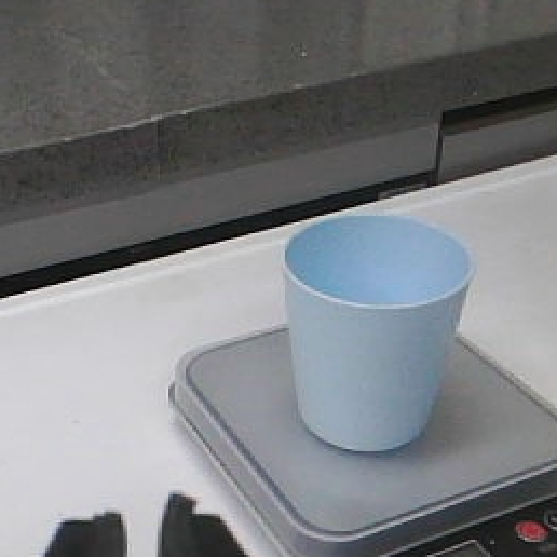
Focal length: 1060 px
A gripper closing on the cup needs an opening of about 6.4 centimeters.
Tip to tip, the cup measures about 10.1 centimeters.
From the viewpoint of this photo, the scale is 42.9 centimeters away.
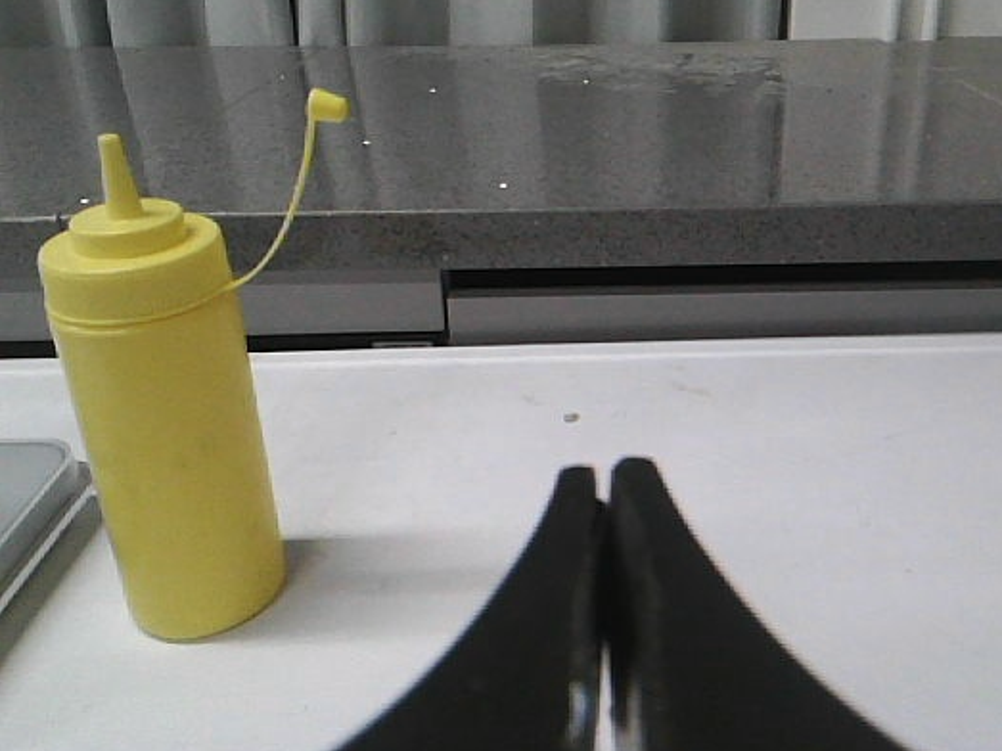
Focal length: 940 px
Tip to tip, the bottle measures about 19.7 centimeters.
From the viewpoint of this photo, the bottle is 32.2 centimeters away.
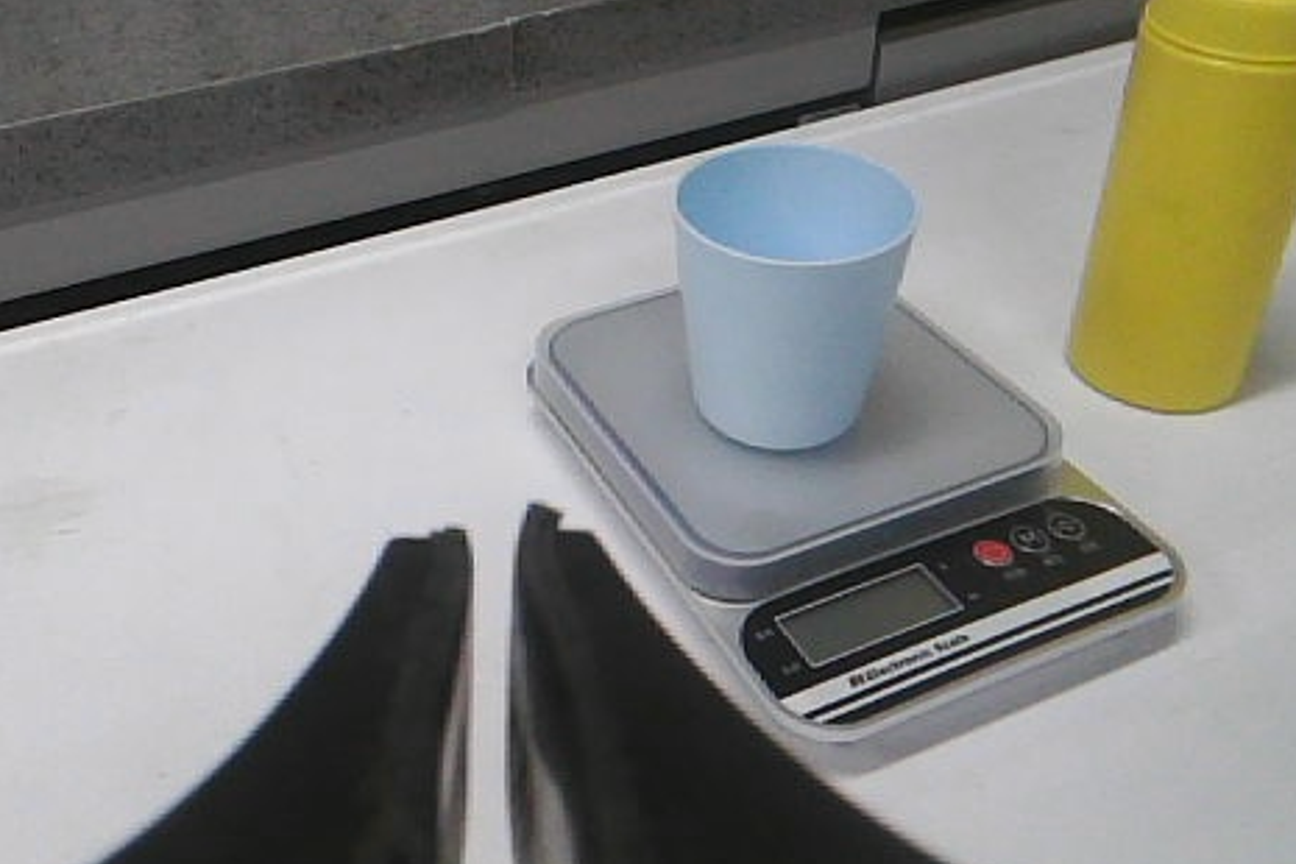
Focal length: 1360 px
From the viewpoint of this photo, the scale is 42.9 centimeters away.
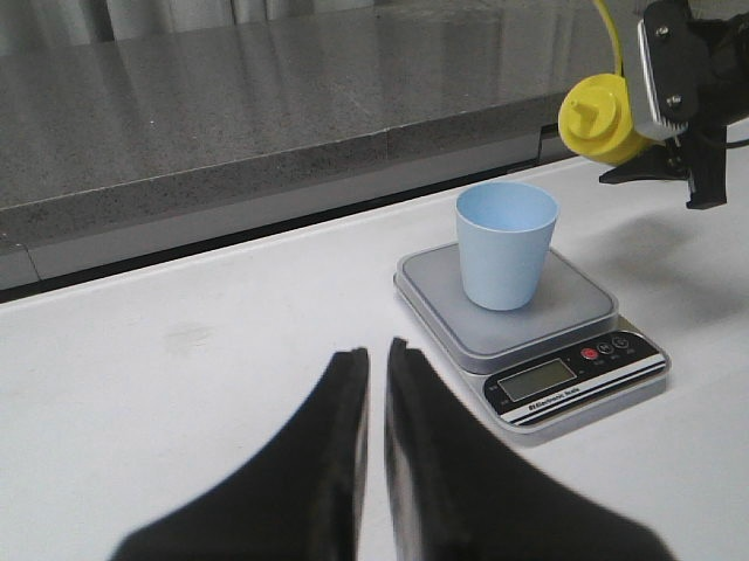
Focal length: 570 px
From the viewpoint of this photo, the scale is 42.8 centimeters away.
